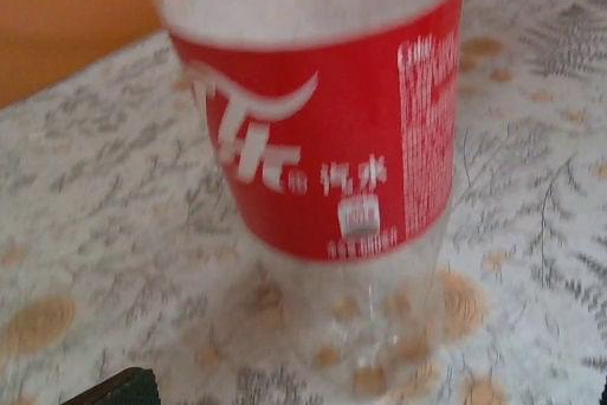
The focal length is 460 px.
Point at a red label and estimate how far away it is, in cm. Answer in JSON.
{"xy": [334, 135], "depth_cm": 9.8}
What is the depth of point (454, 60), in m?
0.11
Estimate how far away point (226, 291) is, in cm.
25.8
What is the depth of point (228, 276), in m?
0.27
